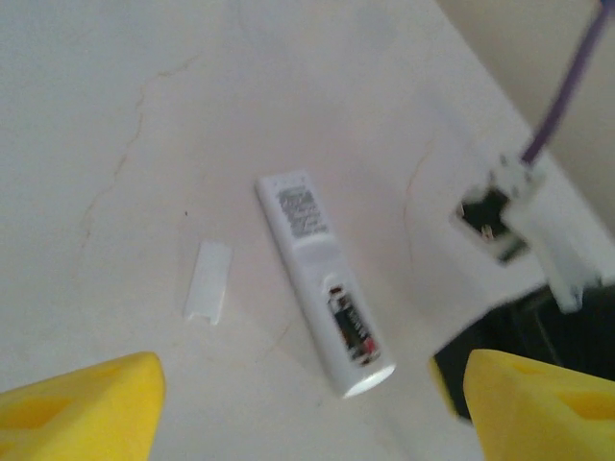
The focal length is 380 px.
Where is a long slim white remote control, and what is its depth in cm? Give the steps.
Pixel: (356, 355)
Endpoints: (273, 176), (370, 388)
Span in the image = √((370 − 273)² + (388 − 176)²) = 233 px
Real span ≈ 17.9 cm
Distance = focal length × real span ÷ span in the image = 380 × 17.9 ÷ 233 = 29.2 cm
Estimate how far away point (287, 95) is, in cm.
37.6
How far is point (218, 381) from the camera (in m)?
0.25
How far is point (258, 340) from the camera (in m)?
0.27
